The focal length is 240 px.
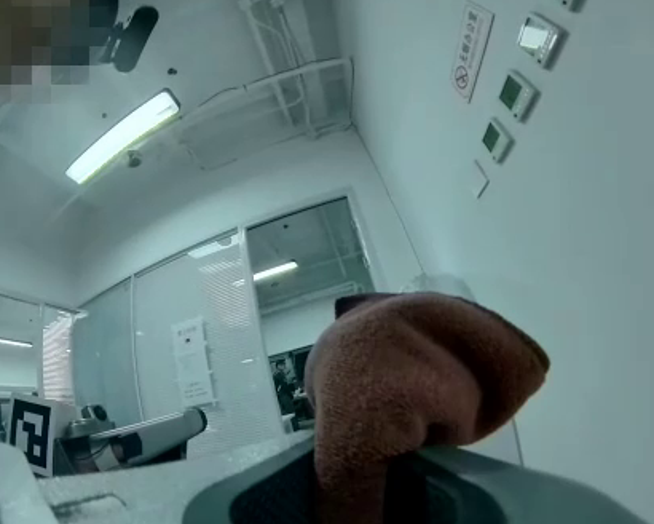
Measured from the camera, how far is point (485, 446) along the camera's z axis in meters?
0.586

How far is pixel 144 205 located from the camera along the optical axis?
94.57 inches

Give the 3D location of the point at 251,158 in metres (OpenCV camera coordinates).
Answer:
(-0.749, -1.026, 2.345)

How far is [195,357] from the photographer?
1653mm

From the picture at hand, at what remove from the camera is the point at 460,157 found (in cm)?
72.2

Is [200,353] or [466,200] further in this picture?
[200,353]

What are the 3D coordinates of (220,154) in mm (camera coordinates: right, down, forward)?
(-1107, -1145, 2431)

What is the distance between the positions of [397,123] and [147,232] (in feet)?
8.021

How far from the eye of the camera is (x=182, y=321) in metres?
1.788

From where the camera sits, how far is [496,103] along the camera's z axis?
0.475 m

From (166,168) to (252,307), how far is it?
2004mm

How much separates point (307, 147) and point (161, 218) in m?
1.583

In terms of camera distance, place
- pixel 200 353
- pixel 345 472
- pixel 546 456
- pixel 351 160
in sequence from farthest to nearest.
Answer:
1. pixel 351 160
2. pixel 200 353
3. pixel 546 456
4. pixel 345 472

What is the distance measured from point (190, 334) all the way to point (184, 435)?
187.3cm

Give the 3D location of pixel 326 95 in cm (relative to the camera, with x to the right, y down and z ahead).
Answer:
(-3.5, -165.0, 223.2)

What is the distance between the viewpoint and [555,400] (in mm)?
416

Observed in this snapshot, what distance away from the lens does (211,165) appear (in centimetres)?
238.8

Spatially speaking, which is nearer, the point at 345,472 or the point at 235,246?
the point at 345,472

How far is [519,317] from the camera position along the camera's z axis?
57.6 centimetres

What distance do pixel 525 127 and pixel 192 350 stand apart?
217.4 cm

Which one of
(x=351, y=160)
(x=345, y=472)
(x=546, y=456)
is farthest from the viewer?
(x=351, y=160)

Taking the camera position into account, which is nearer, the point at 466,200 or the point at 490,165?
the point at 490,165

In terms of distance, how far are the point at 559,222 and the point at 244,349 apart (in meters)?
1.795
